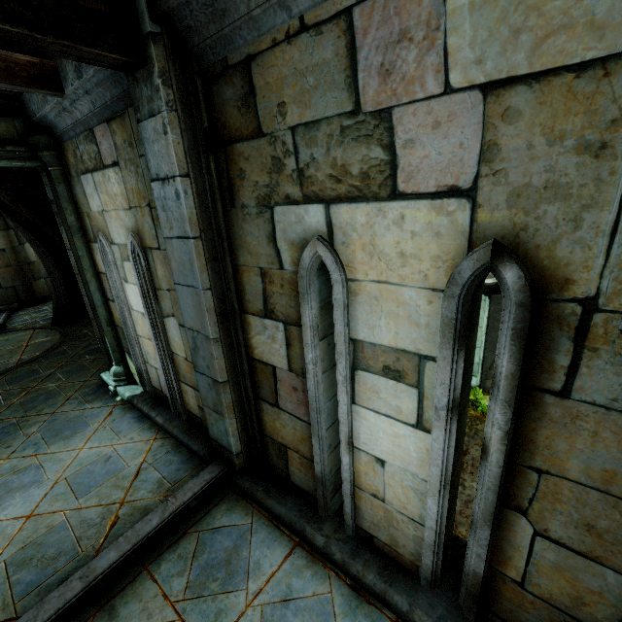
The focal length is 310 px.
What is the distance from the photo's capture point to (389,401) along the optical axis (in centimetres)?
204

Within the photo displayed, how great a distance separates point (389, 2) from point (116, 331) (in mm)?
5481

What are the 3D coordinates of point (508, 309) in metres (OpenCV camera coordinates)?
(0.91, -0.01, 1.43)

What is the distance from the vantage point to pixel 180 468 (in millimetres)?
3717

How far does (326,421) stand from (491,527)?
48.3 inches

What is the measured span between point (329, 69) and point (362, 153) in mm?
450

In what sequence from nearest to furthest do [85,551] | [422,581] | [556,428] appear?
[556,428], [422,581], [85,551]

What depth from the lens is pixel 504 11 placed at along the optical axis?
3.72 ft

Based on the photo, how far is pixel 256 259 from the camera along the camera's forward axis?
95.0 inches

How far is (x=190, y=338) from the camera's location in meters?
3.11

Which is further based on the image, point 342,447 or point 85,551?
point 85,551

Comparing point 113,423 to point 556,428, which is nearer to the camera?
point 556,428

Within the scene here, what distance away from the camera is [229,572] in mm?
2637

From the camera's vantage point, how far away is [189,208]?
246 centimetres

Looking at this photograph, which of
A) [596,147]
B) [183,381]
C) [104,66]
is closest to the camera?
[596,147]

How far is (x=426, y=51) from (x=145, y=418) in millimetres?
5227

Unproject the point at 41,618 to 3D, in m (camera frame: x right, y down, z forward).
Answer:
(-1.99, 2.27, 2.30)

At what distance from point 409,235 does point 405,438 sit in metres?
1.31

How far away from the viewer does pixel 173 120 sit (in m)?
2.26

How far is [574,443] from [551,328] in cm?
57

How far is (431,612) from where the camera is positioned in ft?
7.16

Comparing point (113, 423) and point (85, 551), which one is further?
point (113, 423)

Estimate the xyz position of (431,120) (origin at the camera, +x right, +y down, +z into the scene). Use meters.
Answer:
(0.54, -0.85, 1.39)
